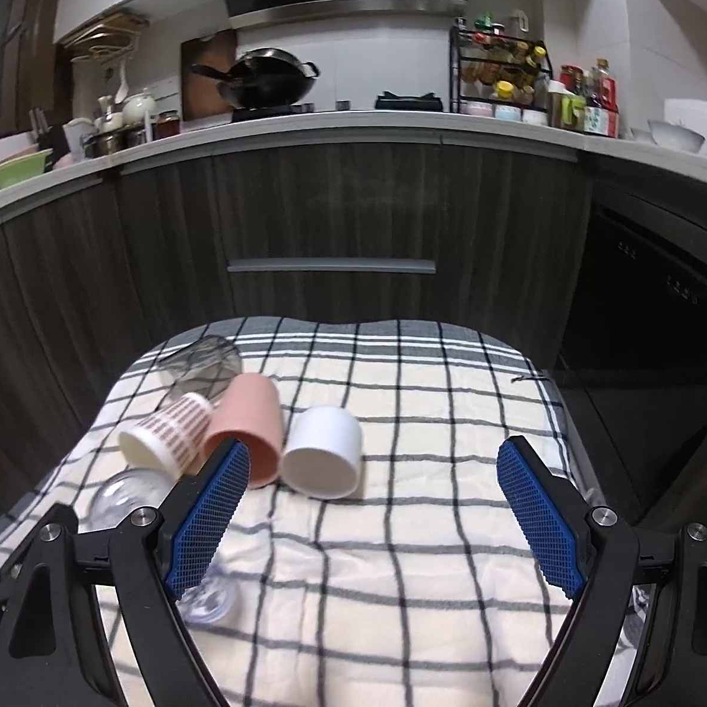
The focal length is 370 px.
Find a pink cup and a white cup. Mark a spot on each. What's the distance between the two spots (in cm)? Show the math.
Pink cup: at (249, 428), depth: about 28.8 cm
White cup: at (323, 452), depth: about 27.6 cm
Gap in the image plane: about 6.6 cm
Depth gap = 28.8 - 27.6 = 1.2 cm
Straight-line distance = sqrt(gap in the image plane^2 + depth gap^2) = sqrt(6.6^2 + 1.2^2) = 6.7 cm
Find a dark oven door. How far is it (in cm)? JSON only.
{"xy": [665, 322], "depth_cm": 51.9}
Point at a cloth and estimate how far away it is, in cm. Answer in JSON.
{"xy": [398, 559], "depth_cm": 25.4}
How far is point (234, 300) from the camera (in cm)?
106.1
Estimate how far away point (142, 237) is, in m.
0.96
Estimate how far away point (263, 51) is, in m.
0.81
